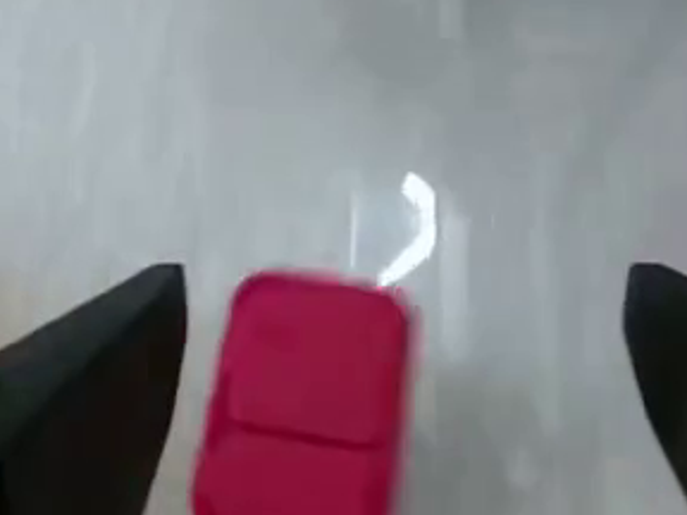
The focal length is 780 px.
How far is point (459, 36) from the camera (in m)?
0.322
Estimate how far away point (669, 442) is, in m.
0.092
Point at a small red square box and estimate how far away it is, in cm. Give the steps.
Pixel: (304, 413)
Endpoints: (211, 400), (401, 435)
Size in the image = √((401 - 211)² + (435 - 400)²) = 193 px
Real size ≈ 4.7 cm
Distance = focal length · real size / size in the image = 780 · 4.7 / 193 = 19.0 cm
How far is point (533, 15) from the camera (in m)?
0.324
